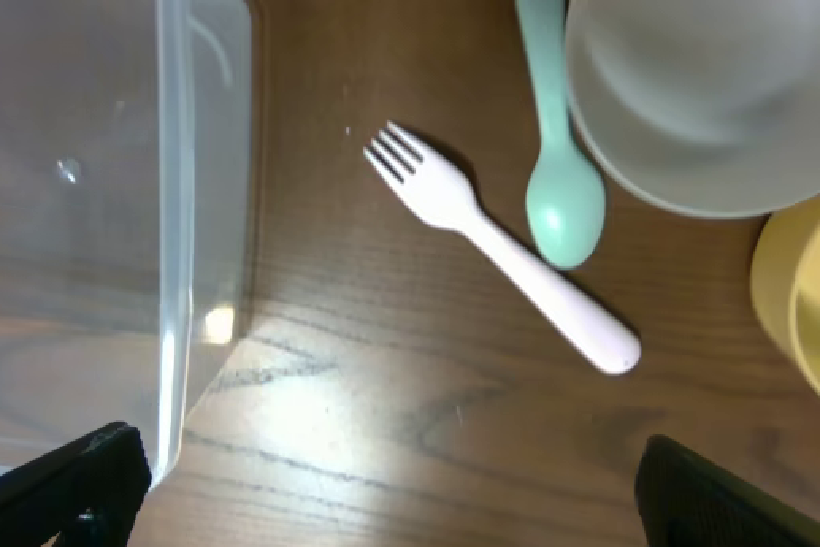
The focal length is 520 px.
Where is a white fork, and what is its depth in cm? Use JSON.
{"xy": [425, 179], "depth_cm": 22.2}
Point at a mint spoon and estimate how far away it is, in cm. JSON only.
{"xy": [567, 184], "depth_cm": 21.9}
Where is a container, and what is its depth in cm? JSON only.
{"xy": [65, 103], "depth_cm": 23.4}
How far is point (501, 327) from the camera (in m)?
0.246
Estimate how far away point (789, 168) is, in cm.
18.7
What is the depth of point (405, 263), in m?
0.242
